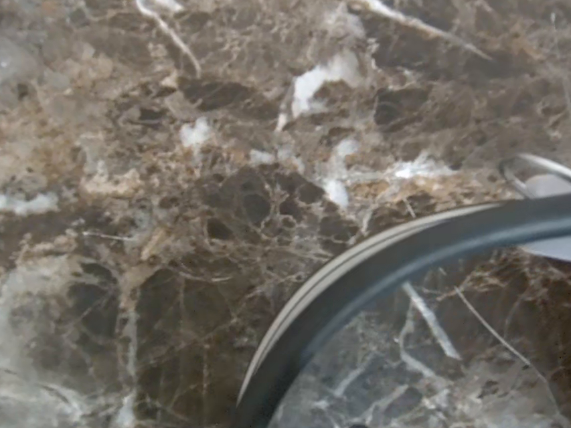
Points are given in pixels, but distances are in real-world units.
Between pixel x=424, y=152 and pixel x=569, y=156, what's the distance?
approximately 2.0 inches

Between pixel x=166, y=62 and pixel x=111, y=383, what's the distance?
approximately 3.3 inches

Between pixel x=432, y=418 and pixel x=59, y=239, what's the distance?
approximately 4.5 inches

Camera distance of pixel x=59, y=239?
approximately 4.7 inches

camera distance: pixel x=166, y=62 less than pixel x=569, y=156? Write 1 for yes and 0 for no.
1

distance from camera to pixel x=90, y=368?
approximately 4.7 inches

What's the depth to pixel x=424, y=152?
approximately 5.4 inches

